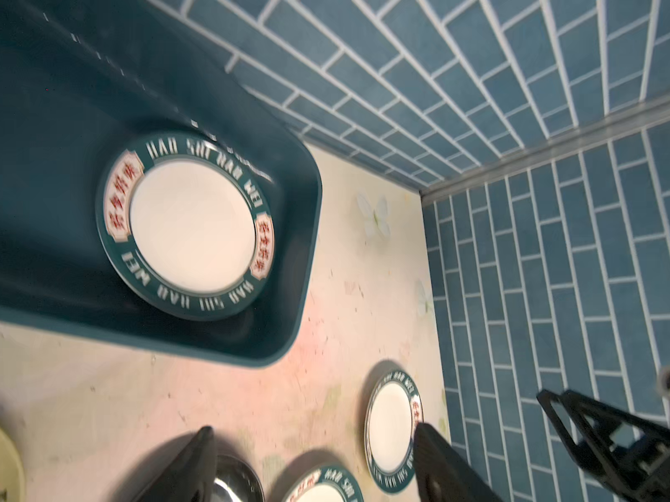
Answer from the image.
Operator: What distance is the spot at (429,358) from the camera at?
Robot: 62.5 cm
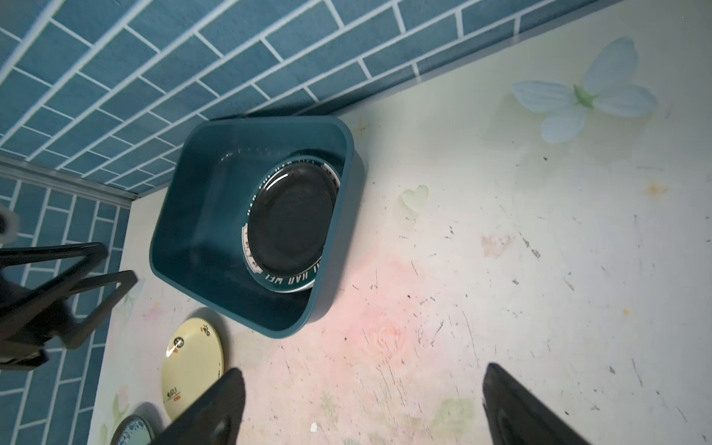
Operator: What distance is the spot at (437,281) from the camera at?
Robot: 28.1 cm
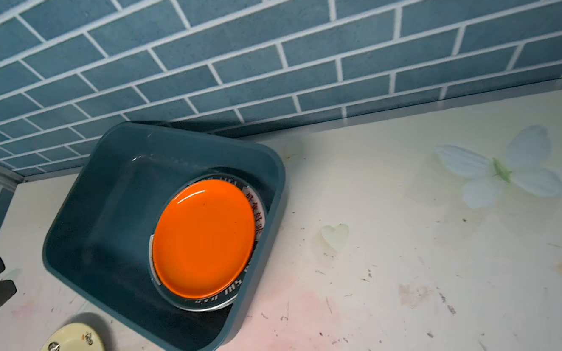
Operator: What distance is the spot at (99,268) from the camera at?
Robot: 42.2 cm
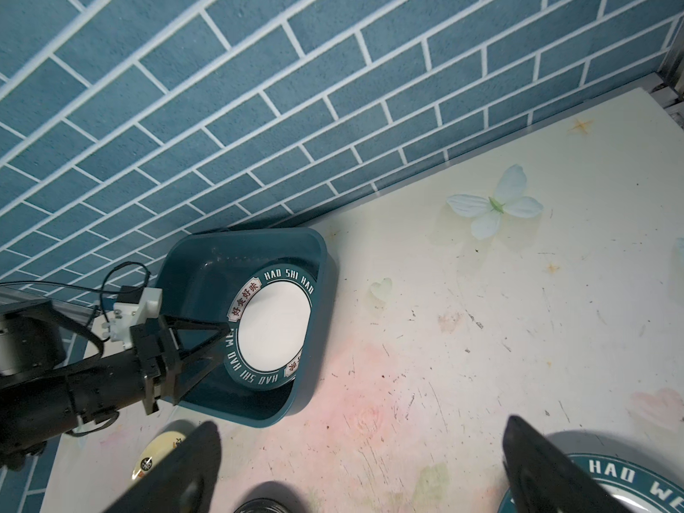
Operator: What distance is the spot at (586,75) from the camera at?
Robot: 38.0 cm
